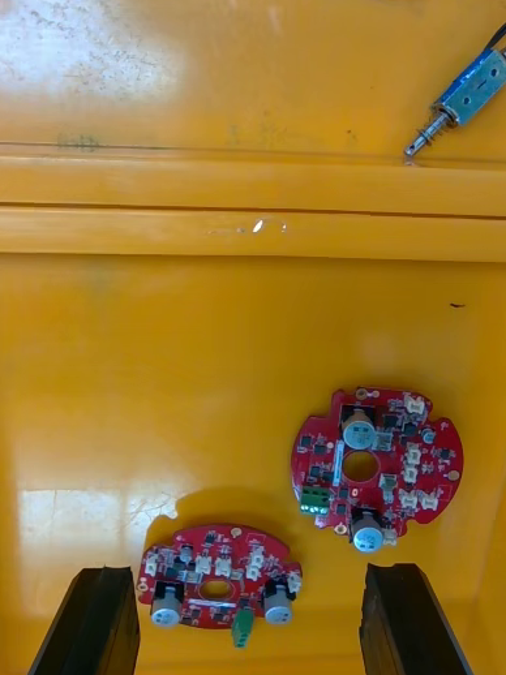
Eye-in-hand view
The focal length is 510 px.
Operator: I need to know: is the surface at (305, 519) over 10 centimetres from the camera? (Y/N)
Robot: Y
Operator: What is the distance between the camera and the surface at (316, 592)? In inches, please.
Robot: 12.4 inches
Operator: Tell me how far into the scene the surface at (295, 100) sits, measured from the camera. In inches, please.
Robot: 8.8 inches
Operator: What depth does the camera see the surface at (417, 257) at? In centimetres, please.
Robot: 18.4 centimetres
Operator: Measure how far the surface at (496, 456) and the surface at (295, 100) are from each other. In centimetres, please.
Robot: 22.0 centimetres
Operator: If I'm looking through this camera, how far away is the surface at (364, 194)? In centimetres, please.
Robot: 17.4 centimetres
